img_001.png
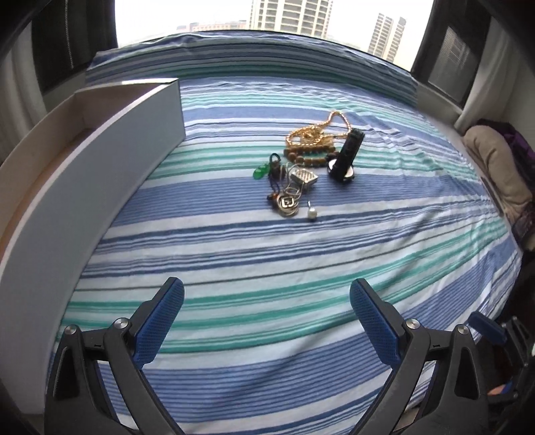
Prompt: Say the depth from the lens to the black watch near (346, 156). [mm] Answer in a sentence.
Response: It's 232 millimetres away.

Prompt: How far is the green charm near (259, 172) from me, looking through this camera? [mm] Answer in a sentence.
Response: I'd say 252 millimetres.

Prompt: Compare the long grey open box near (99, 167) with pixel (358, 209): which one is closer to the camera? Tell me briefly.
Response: The long grey open box near (99, 167), I think.

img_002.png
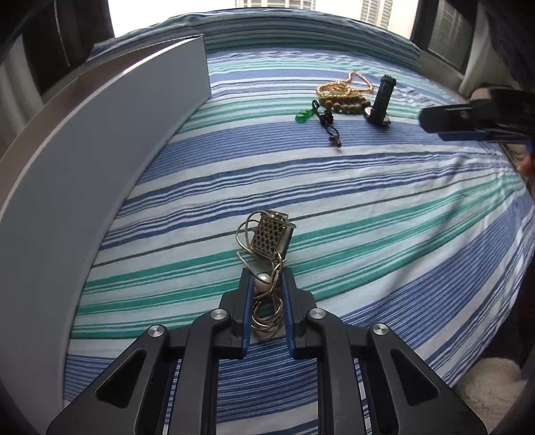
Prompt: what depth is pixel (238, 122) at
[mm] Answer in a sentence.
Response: That's 213 millimetres.

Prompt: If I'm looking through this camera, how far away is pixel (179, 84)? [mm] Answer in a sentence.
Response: The depth is 178 millimetres.

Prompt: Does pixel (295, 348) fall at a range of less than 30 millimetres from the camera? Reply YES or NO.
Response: NO

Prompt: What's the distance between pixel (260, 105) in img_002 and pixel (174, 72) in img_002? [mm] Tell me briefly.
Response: roughly 118 millimetres

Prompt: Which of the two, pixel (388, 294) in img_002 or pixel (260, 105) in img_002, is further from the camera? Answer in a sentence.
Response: Pixel (260, 105) in img_002 is farther.

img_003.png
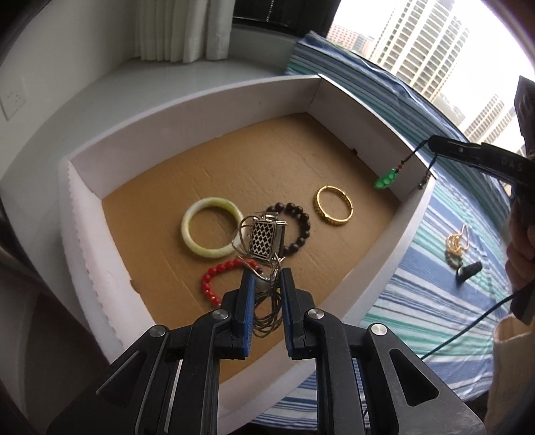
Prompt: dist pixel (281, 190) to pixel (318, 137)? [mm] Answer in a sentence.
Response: I get 168 millimetres.

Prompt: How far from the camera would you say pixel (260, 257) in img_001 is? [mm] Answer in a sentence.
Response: The depth is 194 millimetres.

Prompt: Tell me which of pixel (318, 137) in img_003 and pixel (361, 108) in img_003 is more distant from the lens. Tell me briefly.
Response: Probably pixel (318, 137) in img_003.

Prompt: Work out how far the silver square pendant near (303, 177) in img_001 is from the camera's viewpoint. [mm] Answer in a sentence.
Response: It's about 241 millimetres away.

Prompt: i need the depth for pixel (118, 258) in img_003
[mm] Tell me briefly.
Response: Maybe 191 millimetres.

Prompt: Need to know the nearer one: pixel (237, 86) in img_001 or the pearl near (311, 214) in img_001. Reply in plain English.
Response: The pearl near (311, 214) in img_001, by the look of it.

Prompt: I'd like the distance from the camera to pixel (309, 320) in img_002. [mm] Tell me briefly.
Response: 76 millimetres.

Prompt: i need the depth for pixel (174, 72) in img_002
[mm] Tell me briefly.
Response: Somewhere near 161 millimetres.

